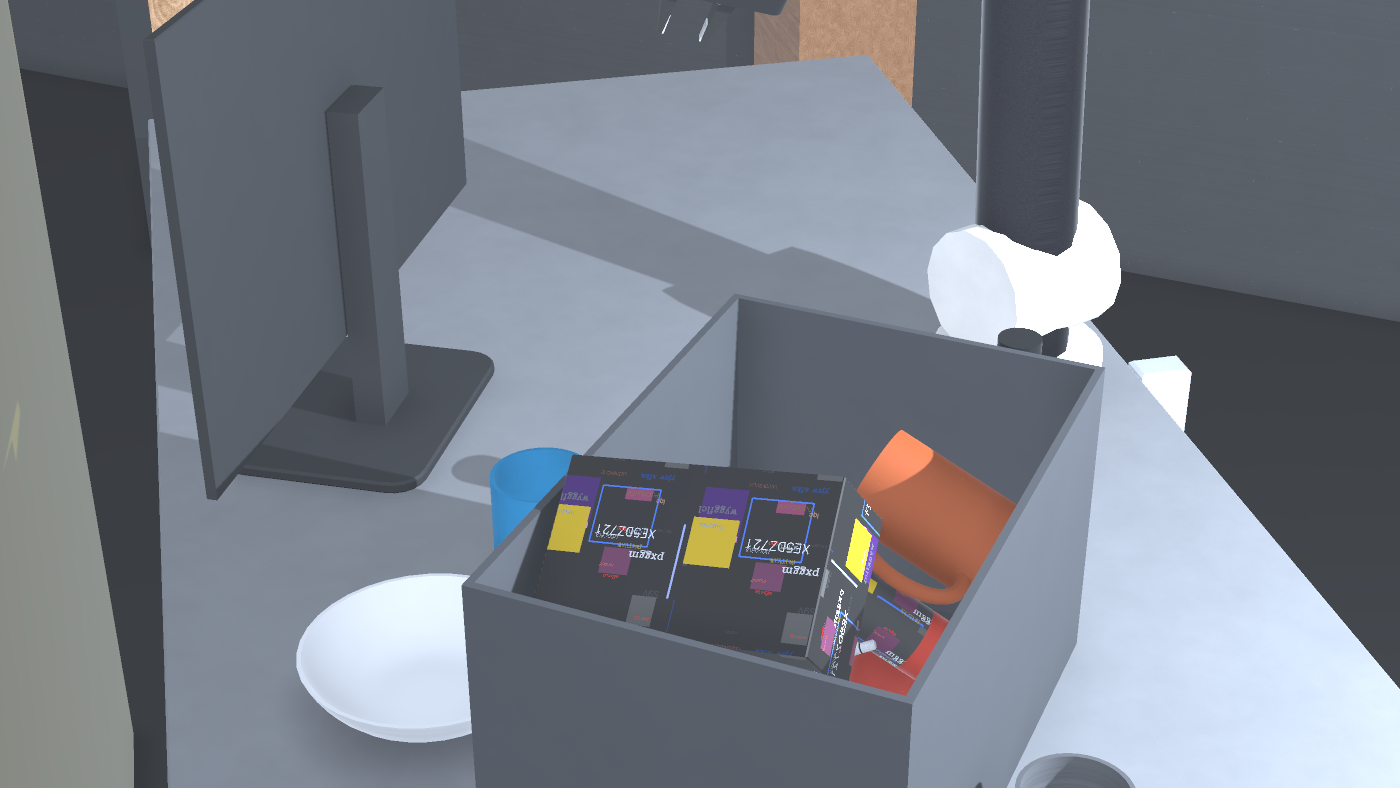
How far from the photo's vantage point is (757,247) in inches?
80.18

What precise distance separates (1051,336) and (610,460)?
0.633 metres

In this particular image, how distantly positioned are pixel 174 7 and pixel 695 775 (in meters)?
2.248

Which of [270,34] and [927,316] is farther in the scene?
[927,316]

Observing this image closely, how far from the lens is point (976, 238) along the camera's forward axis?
1.715 metres

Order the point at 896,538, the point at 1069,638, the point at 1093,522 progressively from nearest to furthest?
the point at 896,538 < the point at 1069,638 < the point at 1093,522

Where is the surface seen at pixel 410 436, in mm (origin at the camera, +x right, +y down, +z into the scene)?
(-232, 34, 1718)

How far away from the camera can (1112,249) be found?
1753 mm

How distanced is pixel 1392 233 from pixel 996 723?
2551 millimetres

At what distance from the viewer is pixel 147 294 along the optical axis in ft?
12.359

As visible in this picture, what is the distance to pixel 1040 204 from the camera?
1698mm

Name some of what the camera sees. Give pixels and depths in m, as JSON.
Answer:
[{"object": "mug", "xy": [932, 518], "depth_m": 1.345}, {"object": "monitor", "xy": [311, 232], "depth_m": 1.604}]

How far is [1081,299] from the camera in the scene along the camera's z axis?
5.721 ft

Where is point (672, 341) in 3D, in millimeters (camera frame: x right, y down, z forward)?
(-24, -46, 1875)

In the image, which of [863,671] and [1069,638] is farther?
[1069,638]

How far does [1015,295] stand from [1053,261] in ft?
0.165

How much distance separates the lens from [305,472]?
167.1 centimetres

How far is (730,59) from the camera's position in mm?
3965
